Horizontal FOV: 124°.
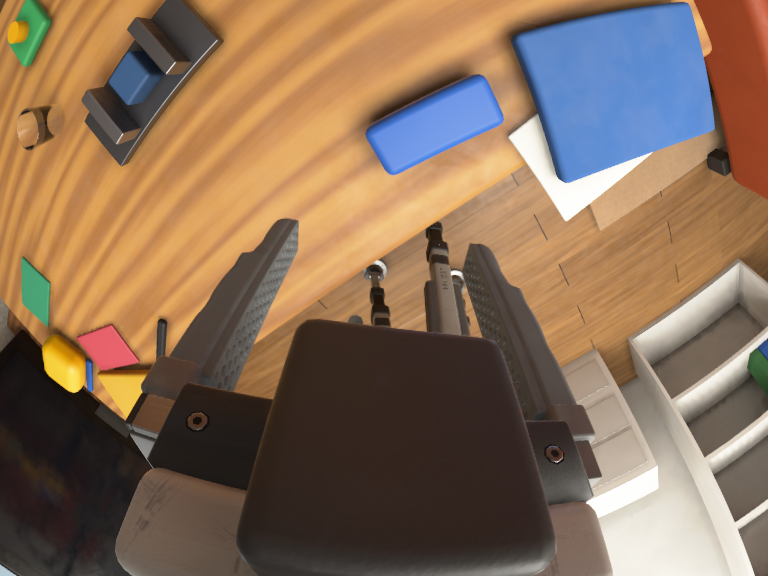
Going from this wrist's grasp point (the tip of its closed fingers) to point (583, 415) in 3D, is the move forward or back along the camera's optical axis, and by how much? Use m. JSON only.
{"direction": "back", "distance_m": 0.089}

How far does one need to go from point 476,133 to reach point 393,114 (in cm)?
8.6

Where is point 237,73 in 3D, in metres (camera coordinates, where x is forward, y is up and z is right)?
(0.332, 0.246, -0.168)

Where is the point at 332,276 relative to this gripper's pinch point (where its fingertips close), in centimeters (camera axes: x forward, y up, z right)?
(30.8, -0.4, -6.9)

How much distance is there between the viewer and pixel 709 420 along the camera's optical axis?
1154mm

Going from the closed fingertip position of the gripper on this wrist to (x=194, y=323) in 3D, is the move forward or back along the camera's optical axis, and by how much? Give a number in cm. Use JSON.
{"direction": "back", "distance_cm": 7.7}

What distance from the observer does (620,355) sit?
5.269 ft

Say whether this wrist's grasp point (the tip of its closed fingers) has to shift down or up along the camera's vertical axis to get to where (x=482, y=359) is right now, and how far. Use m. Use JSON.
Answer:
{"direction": "down", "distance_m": 0.030}

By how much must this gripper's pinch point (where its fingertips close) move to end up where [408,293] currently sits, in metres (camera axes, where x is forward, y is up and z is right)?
(1.253, -0.042, 0.099)

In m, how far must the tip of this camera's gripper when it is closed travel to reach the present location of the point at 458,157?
0.268

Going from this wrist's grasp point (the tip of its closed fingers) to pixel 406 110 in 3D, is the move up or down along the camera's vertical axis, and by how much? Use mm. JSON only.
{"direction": "up", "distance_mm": 156}

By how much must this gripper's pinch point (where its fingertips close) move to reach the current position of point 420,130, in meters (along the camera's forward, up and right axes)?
(0.162, 0.137, 0.037)

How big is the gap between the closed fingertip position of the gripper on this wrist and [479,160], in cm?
27.7

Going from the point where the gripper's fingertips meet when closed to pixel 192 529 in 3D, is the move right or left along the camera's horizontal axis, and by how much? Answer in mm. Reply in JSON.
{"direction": "left", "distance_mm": 27}

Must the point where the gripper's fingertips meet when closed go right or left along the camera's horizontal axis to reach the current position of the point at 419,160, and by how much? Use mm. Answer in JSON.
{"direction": "right", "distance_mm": 37}

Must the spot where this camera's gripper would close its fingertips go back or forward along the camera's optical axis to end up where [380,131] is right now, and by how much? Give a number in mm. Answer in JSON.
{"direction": "forward", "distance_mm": 163}

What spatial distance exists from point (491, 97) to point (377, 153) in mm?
131

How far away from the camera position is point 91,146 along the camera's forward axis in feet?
1.194

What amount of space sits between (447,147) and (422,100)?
55 mm

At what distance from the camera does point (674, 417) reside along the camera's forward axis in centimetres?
113.4
